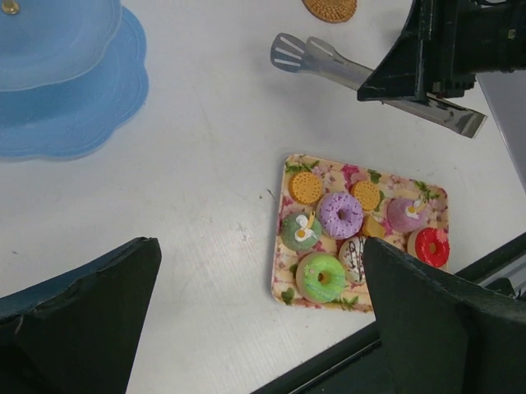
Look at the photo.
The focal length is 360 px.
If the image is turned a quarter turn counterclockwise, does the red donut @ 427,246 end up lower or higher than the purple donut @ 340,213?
Higher.
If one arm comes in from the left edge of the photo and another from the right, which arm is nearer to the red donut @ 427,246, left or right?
Right.
